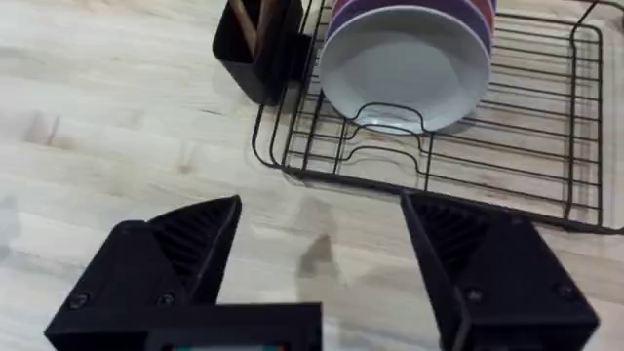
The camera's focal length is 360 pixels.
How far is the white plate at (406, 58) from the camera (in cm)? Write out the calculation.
Real size: about 17.0 cm
Edges: (320, 70), (489, 70)
Apparent size = 489 - 320 = 169 px
Distance = focal length * real size / apparent size = 360 * 17.0 / 169 = 36.2 cm
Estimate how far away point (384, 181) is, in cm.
41.5
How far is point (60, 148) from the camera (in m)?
0.48
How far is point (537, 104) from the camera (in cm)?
44.7
